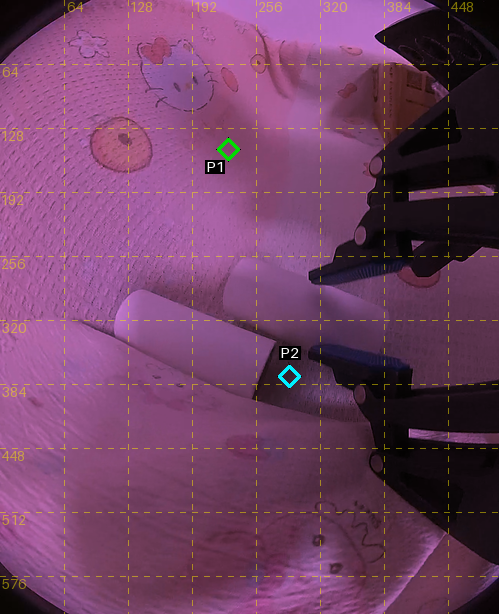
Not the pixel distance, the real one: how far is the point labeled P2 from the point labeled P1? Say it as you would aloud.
Two hundred ninety-three millimetres.

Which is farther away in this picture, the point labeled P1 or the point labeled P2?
The point labeled P1.

